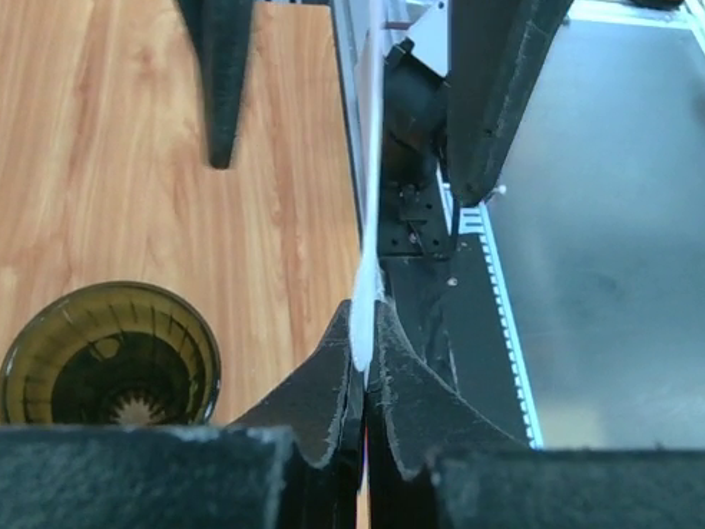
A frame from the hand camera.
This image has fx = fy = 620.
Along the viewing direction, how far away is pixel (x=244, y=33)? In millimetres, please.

118 mm or so.

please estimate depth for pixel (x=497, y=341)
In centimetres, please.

That's 55.0 cm.

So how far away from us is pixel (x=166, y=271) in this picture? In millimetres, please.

Maybe 532 mm.

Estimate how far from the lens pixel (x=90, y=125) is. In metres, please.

Somewhere near 0.588 m.

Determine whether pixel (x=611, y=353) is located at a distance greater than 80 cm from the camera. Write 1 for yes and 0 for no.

0

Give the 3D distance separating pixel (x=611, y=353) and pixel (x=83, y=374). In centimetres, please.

approx 44.5 cm

